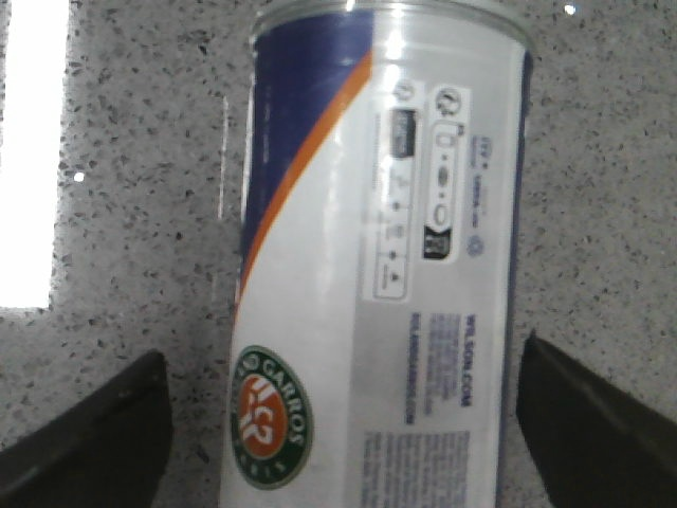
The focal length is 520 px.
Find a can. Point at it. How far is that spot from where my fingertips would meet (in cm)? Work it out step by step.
Where the fingertips would meet: pixel (348, 384), depth ≈ 11.7 cm
Can: pixel (384, 166), depth ≈ 10.1 cm
Forward = object depth - fingertip depth = 10.1 - 11.7 = -1.6 cm
Right of the fingertips ≈ 0.7 cm
Down from the fingertips ≈ -4.6 cm
Straight-line distance = √(forward² + right² + down²) = √((-1.6)² + 0.7² + (-4.6)²) = 4.9 cm
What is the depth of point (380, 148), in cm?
10.0
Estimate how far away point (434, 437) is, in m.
0.106
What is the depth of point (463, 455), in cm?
10.9
